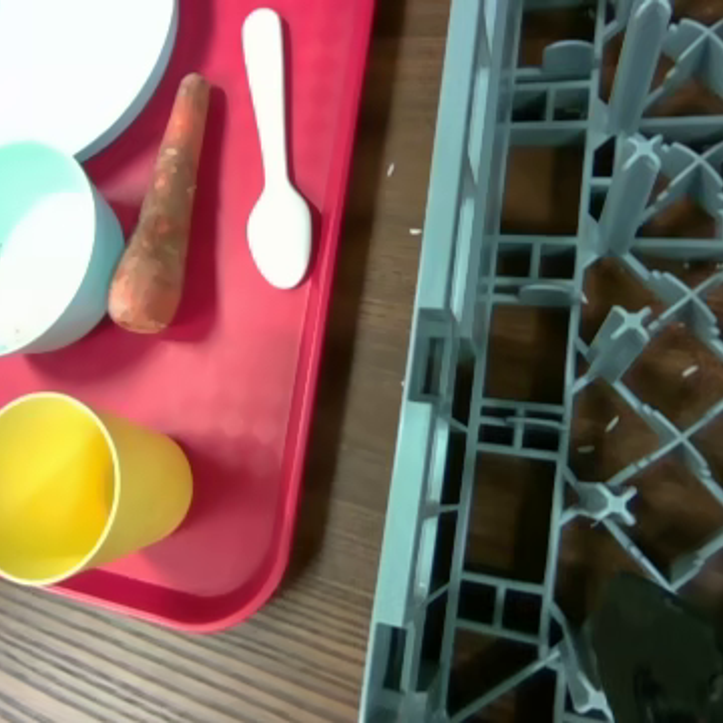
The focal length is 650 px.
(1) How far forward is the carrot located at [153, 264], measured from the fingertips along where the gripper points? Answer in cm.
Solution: About 23.5 cm.
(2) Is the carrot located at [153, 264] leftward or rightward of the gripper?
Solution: Left.
